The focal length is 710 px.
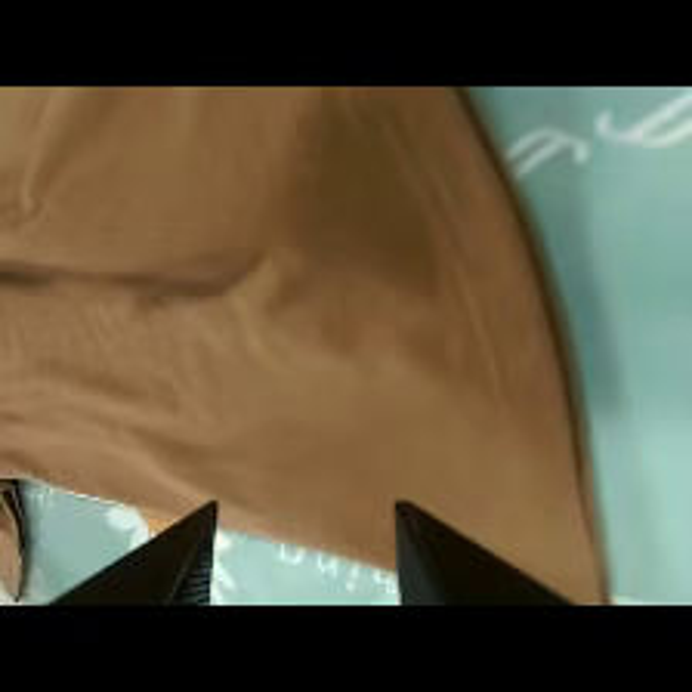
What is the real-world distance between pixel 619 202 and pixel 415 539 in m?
0.090

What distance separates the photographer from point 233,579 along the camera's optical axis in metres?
0.341

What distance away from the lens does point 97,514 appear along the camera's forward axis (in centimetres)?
43.2

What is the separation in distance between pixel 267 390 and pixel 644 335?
139 millimetres

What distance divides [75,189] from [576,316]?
0.735ft

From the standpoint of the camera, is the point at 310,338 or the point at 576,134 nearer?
the point at 576,134

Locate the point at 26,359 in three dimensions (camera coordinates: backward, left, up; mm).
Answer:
(-392, 152, 14)

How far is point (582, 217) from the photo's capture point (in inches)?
6.36

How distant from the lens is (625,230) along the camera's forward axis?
0.156 m

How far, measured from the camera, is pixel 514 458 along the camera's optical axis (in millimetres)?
199

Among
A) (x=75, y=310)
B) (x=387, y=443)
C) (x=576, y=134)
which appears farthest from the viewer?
(x=75, y=310)

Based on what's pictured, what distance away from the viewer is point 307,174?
214mm

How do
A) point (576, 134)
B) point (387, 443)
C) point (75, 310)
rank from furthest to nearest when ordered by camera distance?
point (75, 310), point (387, 443), point (576, 134)

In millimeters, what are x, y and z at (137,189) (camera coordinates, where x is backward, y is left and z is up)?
(-276, 64, 76)

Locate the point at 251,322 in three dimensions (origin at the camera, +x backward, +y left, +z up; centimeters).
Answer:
(-25.8, 1.8, 2.2)

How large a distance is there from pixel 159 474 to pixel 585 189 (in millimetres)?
250

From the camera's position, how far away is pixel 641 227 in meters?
0.153

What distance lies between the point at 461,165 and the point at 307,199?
0.182 feet

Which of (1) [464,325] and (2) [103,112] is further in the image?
(2) [103,112]

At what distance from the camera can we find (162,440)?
1.104 feet

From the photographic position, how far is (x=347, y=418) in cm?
24.1

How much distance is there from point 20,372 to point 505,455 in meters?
0.294

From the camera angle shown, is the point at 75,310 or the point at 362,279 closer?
the point at 362,279
